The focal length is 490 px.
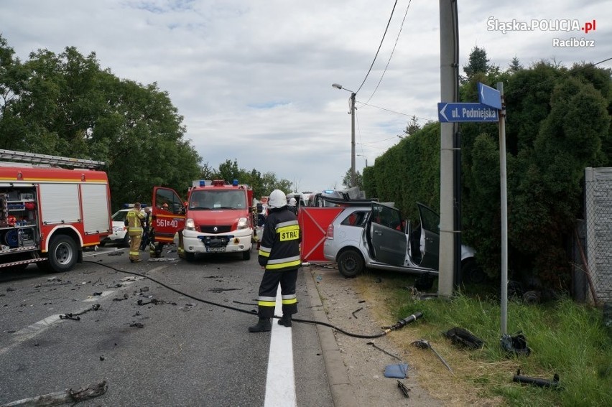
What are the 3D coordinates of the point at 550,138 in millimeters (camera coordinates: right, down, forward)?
(3528, -943, 7059)

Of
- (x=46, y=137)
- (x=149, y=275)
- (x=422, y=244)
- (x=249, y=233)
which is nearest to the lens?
(x=422, y=244)

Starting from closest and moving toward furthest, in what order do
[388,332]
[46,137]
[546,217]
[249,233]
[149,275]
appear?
[388,332] → [546,217] → [149,275] → [249,233] → [46,137]

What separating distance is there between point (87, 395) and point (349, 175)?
52.0 metres

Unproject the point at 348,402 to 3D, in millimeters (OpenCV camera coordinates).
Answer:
(344, 1629, 4008)

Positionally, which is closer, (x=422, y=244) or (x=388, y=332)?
(x=388, y=332)

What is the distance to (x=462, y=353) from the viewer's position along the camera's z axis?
5062 mm

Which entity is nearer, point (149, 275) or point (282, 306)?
point (282, 306)

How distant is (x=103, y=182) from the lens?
1417 centimetres

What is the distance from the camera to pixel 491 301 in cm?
723

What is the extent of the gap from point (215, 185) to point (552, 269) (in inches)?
393

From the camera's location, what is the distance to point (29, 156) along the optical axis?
39.3ft

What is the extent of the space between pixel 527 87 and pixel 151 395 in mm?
6905

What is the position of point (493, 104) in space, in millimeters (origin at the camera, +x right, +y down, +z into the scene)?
(1928, -1018, 5023)

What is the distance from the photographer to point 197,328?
6.45m

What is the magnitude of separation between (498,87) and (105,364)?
5.06 metres

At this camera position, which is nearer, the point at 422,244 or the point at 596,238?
the point at 596,238

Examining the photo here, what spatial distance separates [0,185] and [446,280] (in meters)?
9.56

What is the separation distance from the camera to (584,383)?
382 centimetres

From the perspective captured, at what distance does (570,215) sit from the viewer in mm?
7160

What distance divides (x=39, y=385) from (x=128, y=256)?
11587 millimetres

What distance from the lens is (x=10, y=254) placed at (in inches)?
437

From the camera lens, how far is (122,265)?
13297 mm
